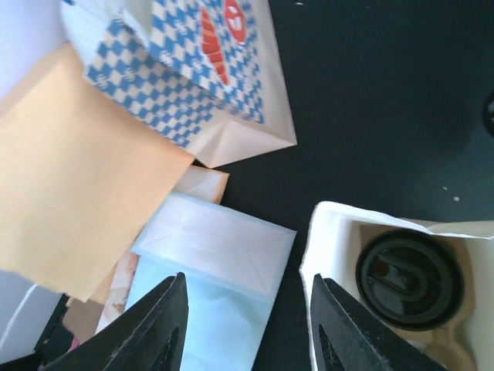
Input: When the cream paper bag located at [86, 173] is dragged toward the photo's centre, which side of it leads, left or right? Return JSON.
Output: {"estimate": "right"}
Input: Does a rightward nudge carry the black round lid away from the centre or toward the centre of the image? Return JSON.
Output: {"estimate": "away from the centre"}
Input: After flipping this image so left swaps with right, is the black round lid on the right or left? Return JSON.
Output: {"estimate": "left"}
